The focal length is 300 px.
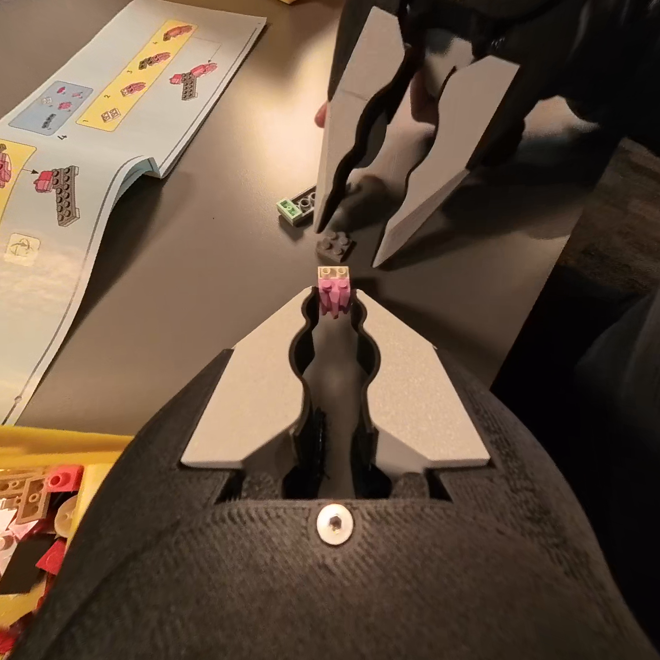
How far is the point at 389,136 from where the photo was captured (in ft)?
0.706

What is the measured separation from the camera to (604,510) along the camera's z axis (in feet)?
0.521

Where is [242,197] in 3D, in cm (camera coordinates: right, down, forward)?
(-5.7, -8.7, 19.3)

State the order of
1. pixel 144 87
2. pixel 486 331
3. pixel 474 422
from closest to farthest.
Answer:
pixel 474 422, pixel 486 331, pixel 144 87

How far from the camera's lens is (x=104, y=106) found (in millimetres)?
219

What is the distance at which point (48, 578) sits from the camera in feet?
0.388

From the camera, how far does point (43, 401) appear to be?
0.486 feet

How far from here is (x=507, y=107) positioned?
122 millimetres

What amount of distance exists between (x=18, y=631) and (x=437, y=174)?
0.245 m

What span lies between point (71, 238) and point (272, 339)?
144 millimetres

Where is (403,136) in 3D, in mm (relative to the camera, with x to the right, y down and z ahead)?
(55, -144, 215)

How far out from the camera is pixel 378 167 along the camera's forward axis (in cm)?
20.4

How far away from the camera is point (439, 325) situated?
0.537 feet

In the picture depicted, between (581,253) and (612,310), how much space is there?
975 millimetres

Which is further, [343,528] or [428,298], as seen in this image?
[428,298]

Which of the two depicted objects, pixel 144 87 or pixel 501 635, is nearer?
pixel 501 635

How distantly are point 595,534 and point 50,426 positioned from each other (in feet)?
0.937

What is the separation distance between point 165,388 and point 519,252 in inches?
8.53

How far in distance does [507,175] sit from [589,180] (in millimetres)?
59

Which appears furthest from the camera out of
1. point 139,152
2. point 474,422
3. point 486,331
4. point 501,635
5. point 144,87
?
point 144,87

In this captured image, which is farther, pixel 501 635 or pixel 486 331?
pixel 486 331

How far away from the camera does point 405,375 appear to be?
8.6 cm

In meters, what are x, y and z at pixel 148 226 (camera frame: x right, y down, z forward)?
(-0.111, -0.064, 0.184)
